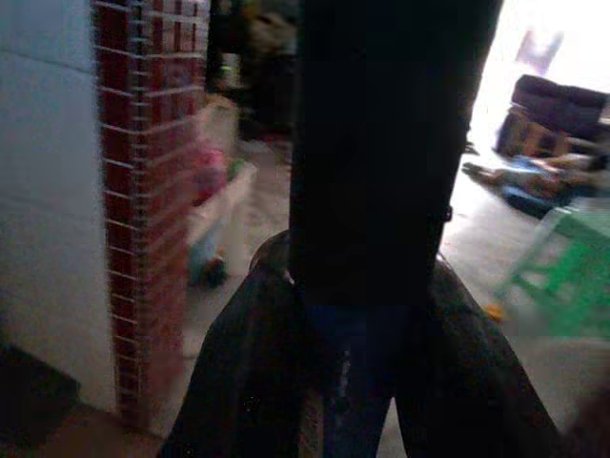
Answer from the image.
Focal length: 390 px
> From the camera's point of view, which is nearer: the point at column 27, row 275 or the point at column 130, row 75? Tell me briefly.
The point at column 130, row 75 is closer.
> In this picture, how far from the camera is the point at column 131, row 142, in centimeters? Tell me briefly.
50.9 centimetres.
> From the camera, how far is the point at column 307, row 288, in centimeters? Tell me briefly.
Looks like 6.5 centimetres.
